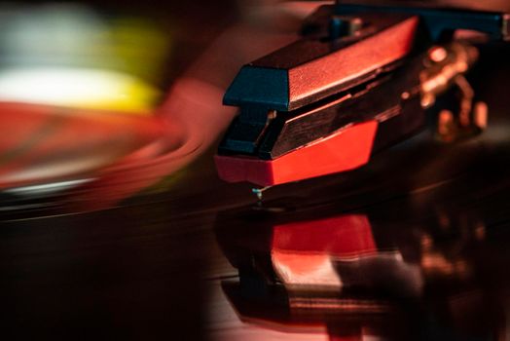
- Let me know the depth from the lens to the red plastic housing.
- 19.0 cm
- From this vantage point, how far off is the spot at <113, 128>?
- 23.0 cm
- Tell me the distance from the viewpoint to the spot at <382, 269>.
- 17.0 cm
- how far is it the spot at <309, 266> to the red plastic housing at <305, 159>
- 2.3 cm
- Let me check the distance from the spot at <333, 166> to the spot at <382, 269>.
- 2.8 cm
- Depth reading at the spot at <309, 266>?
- 17.1 cm
